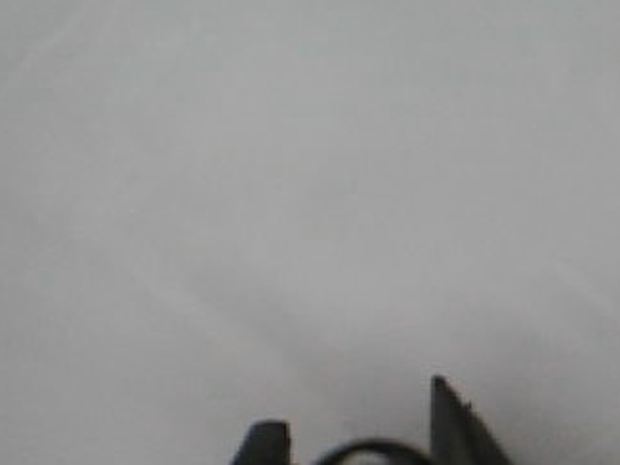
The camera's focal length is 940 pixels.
(1) Is point 599,374 at a shallower depth than point 50,170? Return JSON.
Solution: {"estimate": true}
(2) Is point 523,140 at a shallower depth than point 330,14? Return JSON.
Solution: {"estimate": true}
(3) Distance from camera to point 584,307: does it exceed 400 mm? Return JSON.
Solution: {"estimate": false}
(4) Need depth of point 428,397 from the camera. I need it in millimeters. A rough figure will do. Return JSON.
Solution: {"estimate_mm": 190}
